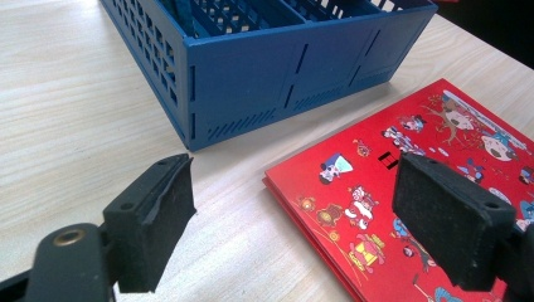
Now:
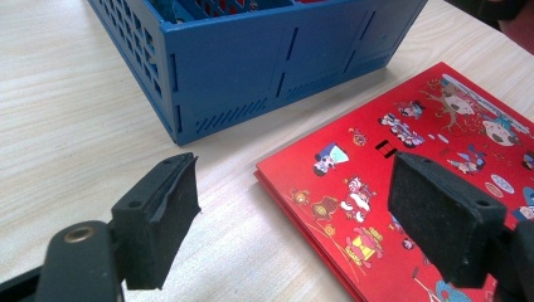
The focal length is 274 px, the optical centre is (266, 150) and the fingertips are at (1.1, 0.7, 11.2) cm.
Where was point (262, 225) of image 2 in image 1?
[269, 230]
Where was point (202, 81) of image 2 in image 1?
[217, 91]
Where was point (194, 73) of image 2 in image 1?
[211, 84]
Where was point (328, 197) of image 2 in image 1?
[333, 204]
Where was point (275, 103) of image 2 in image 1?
[282, 114]
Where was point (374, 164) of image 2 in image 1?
[377, 174]
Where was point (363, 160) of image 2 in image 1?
[366, 170]
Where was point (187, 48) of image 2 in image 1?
[206, 61]
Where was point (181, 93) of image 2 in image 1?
[198, 102]
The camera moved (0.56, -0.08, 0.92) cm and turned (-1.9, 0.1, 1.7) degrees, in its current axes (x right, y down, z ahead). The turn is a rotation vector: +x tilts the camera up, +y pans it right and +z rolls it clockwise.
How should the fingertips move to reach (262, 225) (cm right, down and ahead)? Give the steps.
Match in image 1: (269, 230)
Lens distortion: small
Without the rotation = (269, 230) rotated by (1.9, -0.1, -1.7) degrees = (271, 220)
Shift in x = 271 - 262 = 9 px, too small to triangulate
Depth by eye ≈ 17.1 cm
Right of the camera = (x - centre x) * depth / focal length = (262 - 266) * 17.1 / 274 = -0.2 cm
Down from the camera = (y - centre y) * depth / focal length = (225 - 150) * 17.1 / 274 = 4.7 cm
Offset = (right, down, depth) - fingertips = (-0.2, 4.7, 17.1) - (1.1, 0.7, 11.2) = (-1.3, 4.0, 5.9) cm
Would closing now pinch that exact spot? no
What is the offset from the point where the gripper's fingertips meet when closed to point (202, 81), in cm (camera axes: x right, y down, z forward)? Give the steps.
Match in image 1: (217, 91)
Lens distortion: small
Without the rotation = (217, 91) rotated by (1.9, -0.1, -1.7) degrees = (214, 83)
Shift in x = 214 - 202 = 12 px
Pixels from centre = 214 - 266 = -52 px
Depth = (focal length * move right - pixels from centre * move ahead) / shift = (274 * 0.56 - (-52) * 0.92) / 12 = (153.44 - (-47.84)) / 12 = 201.28 / 12 = 16.8 cm
Right of the camera = (x - centre x) * depth / focal length = (202 - 266) * 16.8 / 274 = -3.9 cm
Down from the camera = (y - centre y) * depth / focal length = (81 - 150) * 16.8 / 274 = -4.2 cm
Offset = (right, down, depth) - fingertips = (-3.9, -4.2, 16.8) - (1.1, 0.7, 11.2) = (-5.0, -4.9, 5.6) cm
Would closing now pinch that exact spot? no
